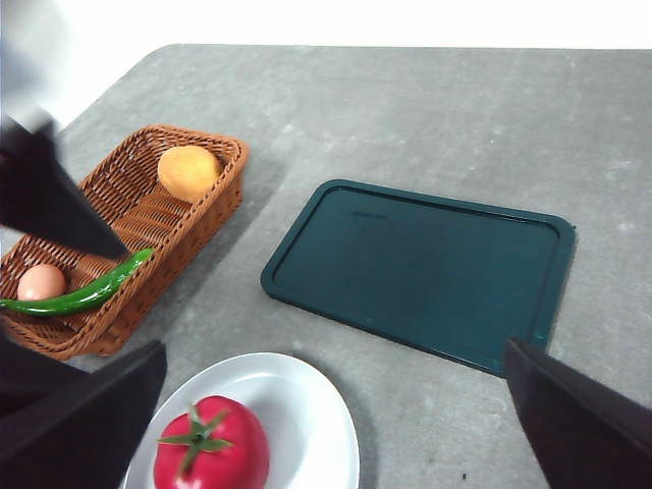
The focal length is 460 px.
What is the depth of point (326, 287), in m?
0.443
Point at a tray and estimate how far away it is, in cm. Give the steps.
Pixel: (446, 277)
Endpoints: (296, 219), (556, 305)
Span in pixels = sqrt((556 - 296)**2 + (305 - 219)**2) = 274 px
True span ~ 26.9 cm
Distance from the camera = focal length * true span / span in pixels = 460 * 26.9 / 274 = 45.2 cm
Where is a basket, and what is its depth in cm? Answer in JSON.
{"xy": [123, 187], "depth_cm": 58.2}
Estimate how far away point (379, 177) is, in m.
0.527
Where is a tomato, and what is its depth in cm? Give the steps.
Pixel: (211, 447)
Endpoints: (159, 442), (266, 442)
Span in pixels = 266 - 159 = 107 px
True span ~ 7.2 cm
Distance from the camera = focal length * true span / span in pixels = 460 * 7.2 / 107 = 31.0 cm
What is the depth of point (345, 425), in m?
0.345
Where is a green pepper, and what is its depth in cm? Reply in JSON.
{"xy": [92, 295], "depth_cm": 46.7}
